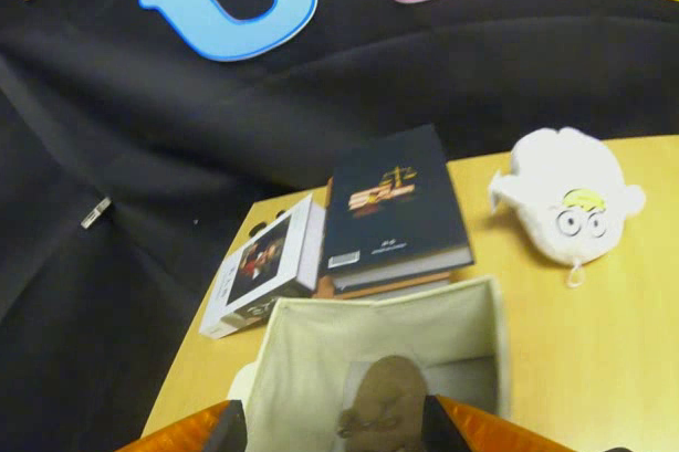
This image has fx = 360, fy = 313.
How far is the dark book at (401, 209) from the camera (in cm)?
43.4
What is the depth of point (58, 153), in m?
0.68
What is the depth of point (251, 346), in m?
0.54
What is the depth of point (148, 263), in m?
0.93
